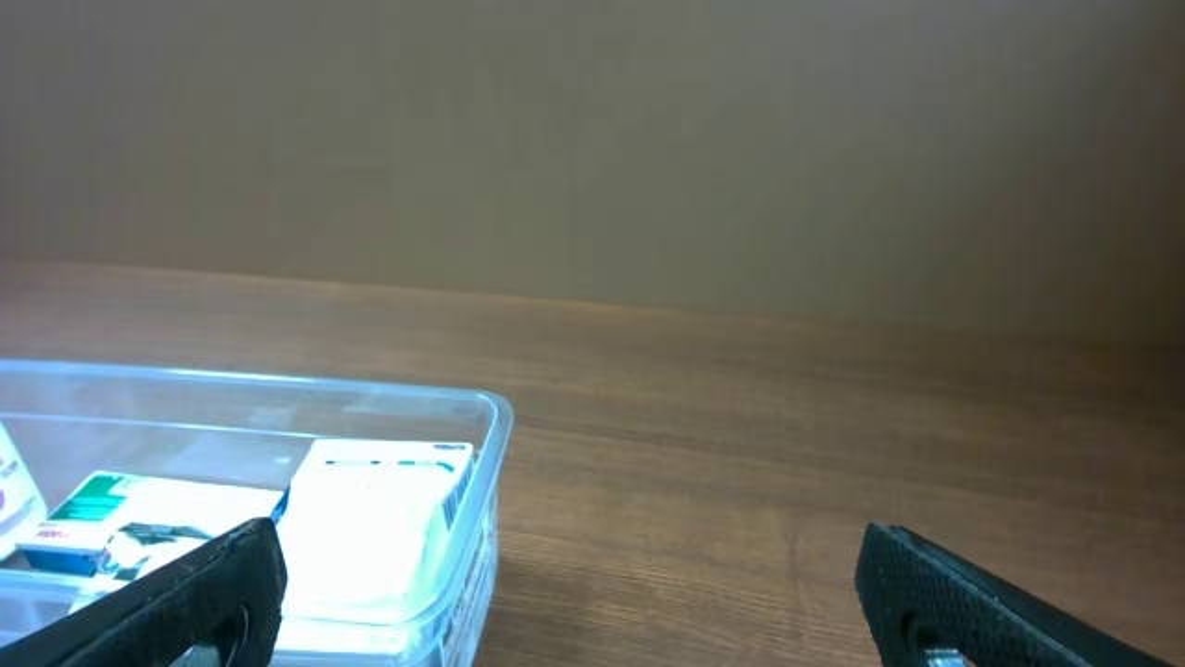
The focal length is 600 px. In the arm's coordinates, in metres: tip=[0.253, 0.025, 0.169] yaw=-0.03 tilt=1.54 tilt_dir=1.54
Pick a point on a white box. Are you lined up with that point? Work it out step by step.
White box: pixel (371, 517)
Where the gripper would land, going straight down: below the image
Gap right in the image ≈ -0.088 m
Gap up in the image ≈ 0.115 m
Image right, in the arm's axes = (cos(yaw), sin(yaw)) = (cos(-0.03), sin(-0.03)) = (1.000, -0.030)
Image up, in the arm's axes = (-sin(yaw), cos(yaw)) = (0.030, 1.000)
Move = gap right × image right + gap up × image up = -0.088 × (1.000, -0.030) + 0.115 × (0.030, 1.000) = (-0.085, 0.118) m
New position = tip + move = (0.253, 0.025) + (-0.085, 0.118) = (0.168, 0.143) m
Length of the move = √((-0.085)² + 0.118²) = 0.145 m
Lined up (within 0.02 m)? 0.145 ≥ 0.02, so no
